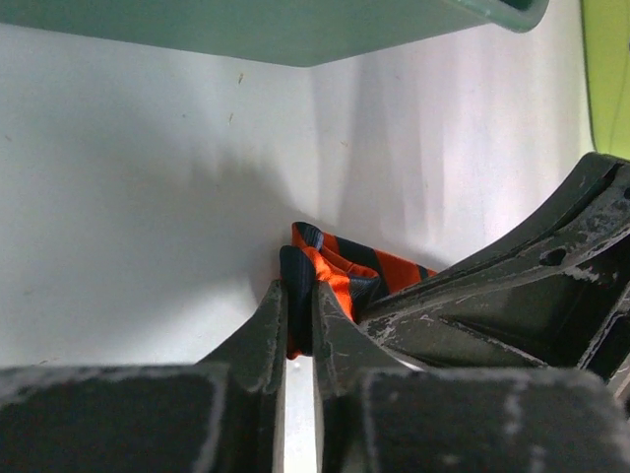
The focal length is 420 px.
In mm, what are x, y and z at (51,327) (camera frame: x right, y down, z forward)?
(-70, 24, 110)

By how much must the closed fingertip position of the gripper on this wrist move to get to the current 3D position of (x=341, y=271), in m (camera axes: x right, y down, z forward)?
(0.015, -0.004, 0.018)

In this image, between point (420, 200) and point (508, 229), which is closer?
point (420, 200)

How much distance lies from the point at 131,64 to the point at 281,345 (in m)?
0.093

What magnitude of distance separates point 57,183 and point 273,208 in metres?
0.073

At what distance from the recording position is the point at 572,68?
1.384ft

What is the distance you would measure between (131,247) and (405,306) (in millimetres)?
102

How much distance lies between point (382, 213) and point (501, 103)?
162mm

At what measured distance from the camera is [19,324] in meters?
0.105

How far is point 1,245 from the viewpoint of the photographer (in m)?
0.102

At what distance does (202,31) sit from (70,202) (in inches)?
2.26

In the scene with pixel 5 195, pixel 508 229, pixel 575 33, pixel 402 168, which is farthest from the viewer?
pixel 575 33

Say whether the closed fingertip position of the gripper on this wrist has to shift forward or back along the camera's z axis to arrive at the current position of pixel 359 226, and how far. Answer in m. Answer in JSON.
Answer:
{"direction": "forward", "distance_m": 0.049}

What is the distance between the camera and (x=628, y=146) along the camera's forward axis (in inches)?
17.76

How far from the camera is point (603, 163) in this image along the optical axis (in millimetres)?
161

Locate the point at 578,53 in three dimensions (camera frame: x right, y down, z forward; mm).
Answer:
(270, -187, 434)

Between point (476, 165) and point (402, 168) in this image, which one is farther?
point (476, 165)

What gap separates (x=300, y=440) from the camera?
102 mm

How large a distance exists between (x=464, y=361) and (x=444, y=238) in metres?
0.102

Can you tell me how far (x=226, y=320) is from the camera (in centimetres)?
14.9

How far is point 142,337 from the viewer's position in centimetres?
12.7

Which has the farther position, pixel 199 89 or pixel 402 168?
pixel 402 168

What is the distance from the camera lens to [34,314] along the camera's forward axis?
0.107 meters

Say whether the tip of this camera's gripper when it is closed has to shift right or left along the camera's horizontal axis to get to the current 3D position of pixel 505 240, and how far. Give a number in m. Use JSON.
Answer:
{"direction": "right", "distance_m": 0.082}

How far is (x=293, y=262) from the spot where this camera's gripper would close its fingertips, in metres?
0.015

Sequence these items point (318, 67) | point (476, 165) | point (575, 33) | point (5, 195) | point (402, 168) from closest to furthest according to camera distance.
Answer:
point (5, 195) → point (318, 67) → point (402, 168) → point (476, 165) → point (575, 33)

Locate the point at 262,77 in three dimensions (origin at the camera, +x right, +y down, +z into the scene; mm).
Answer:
(-19, -58, 155)
